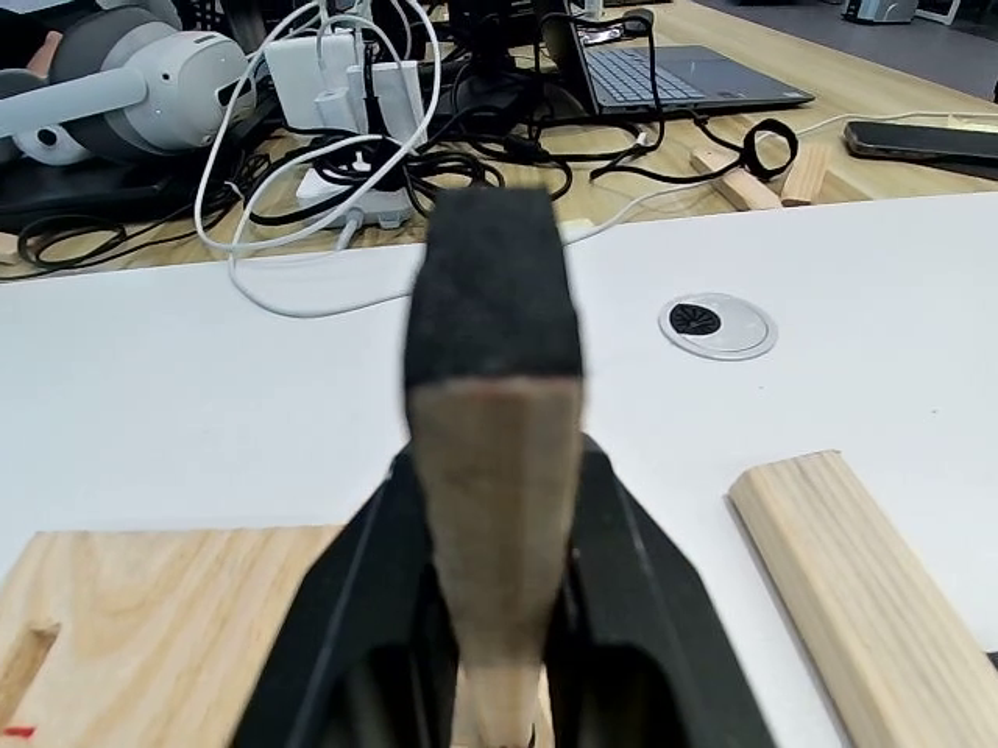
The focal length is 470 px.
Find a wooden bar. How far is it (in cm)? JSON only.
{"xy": [498, 423], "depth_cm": 4.2}
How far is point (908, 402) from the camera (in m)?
0.208
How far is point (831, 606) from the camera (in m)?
0.133
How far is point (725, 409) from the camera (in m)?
0.213
